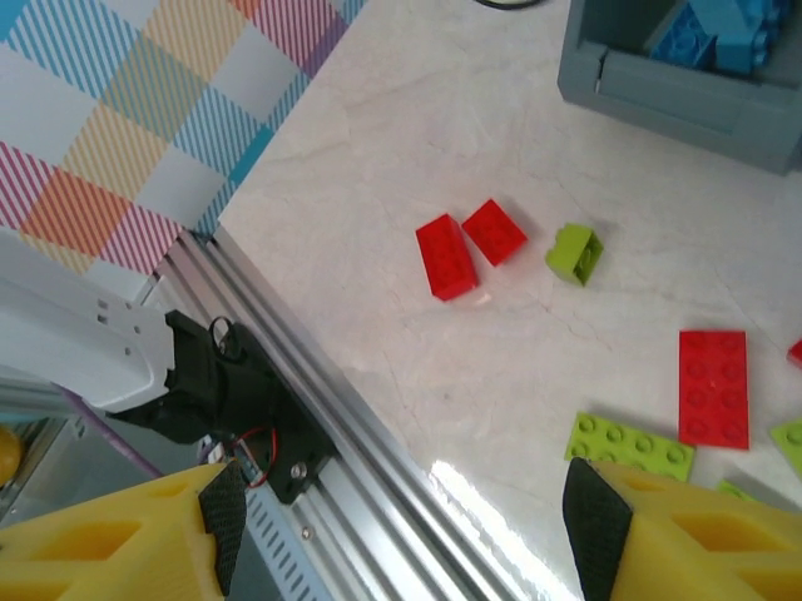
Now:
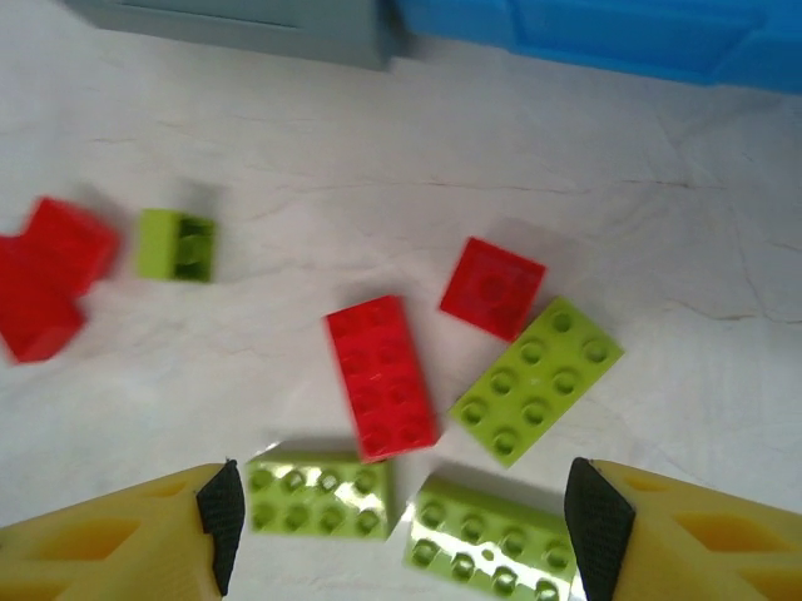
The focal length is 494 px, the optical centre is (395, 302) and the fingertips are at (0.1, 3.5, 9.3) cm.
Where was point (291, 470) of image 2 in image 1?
[614, 426]
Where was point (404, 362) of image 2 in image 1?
[741, 381]
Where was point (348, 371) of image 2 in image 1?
[688, 374]
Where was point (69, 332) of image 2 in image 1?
[468, 288]
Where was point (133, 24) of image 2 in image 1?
[597, 105]
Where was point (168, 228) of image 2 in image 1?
[586, 239]
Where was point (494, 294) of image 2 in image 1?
out of view
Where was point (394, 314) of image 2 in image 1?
[742, 345]
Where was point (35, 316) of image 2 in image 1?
[454, 271]
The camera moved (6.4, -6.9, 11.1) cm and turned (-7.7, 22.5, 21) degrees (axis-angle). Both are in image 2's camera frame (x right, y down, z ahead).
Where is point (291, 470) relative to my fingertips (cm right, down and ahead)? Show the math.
Match in image 1: (614, 426)
Lens distortion: small
Without the rotation = (614, 426) rotated by (7.7, -22.5, -21) degrees = (424, 306)
Shift in y = 306 - 470 = -164 px
Pixels from centre = 306 - 302 = 4 px
Depth = (focal length * move down - pixels from centre * move ahead) / shift = (494 * (-6.9) - 4 * 11.1) / (-164) = (-3408.6 - 44.4) / (-164) = -3453 / (-164) = 21.1 cm
Right of the camera = (x - centre x) * depth / focal length = (291 - 395) * 21.1 / 494 = -4.4 cm
Down from the camera = (y - centre y) * depth / focal length = (470 - 302) * 21.1 / 494 = 7.2 cm
From the fingertips = (right, down, depth) - fingertips = (-4.4, 7.2, 21.1) - (0.1, 3.5, 9.3) = (-4.5, 3.7, 11.8) cm
Between the fingers? no
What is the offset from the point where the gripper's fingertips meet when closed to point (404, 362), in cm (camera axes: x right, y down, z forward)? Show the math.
Match in image 1: (741, 381)
Lens distortion: small
Without the rotation = (741, 381) rotated by (7.7, -22.5, -21) degrees = (501, 231)
Shift in y = 231 - 362 = -131 px
Pixels from centre = 231 - 302 = -71 px
Depth = (focal length * move down - pixels from centre * move ahead) / shift = (494 * (-6.9) - (-71) * 11.1) / (-131) = (-3408.6 - (-788.1)) / (-131) = -2620.5 / (-131) = 20.0 cm
Right of the camera = (x - centre x) * depth / focal length = (404 - 395) * 20.0 / 494 = 0.4 cm
Down from the camera = (y - centre y) * depth / focal length = (362 - 302) * 20.0 / 494 = 2.4 cm
From the fingertips = (right, down, depth) - fingertips = (0.4, 2.4, 20.0) - (0.1, 3.5, 9.3) = (0.3, -1.1, 10.7) cm
Between the fingers? no
